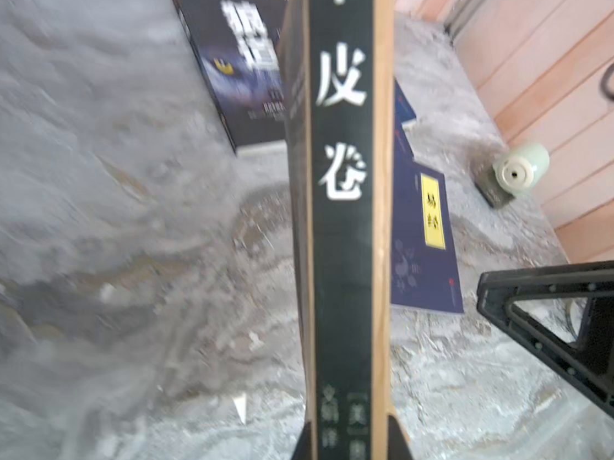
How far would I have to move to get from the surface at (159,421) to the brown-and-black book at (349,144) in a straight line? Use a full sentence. The direct distance between the surface at (159,421) and the brown-and-black book at (349,144) works out to 28.5 centimeters.
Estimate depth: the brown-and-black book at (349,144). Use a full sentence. The range from the camera to the brown-and-black book at (349,144) is 5.1 centimeters.
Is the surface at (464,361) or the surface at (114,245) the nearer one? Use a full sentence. Of the surface at (114,245) and the surface at (464,361), the one nearer the lens is the surface at (114,245).
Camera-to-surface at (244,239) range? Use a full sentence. The surface at (244,239) appears at a camera distance of 35.8 centimeters.
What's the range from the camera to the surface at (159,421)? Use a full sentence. The camera is separated from the surface at (159,421) by 27.7 centimeters.
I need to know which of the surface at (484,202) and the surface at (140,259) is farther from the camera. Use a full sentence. Out of the surface at (484,202) and the surface at (140,259), the one further from the camera is the surface at (484,202).
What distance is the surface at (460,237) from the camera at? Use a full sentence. The surface at (460,237) sits 46.9 centimeters from the camera.
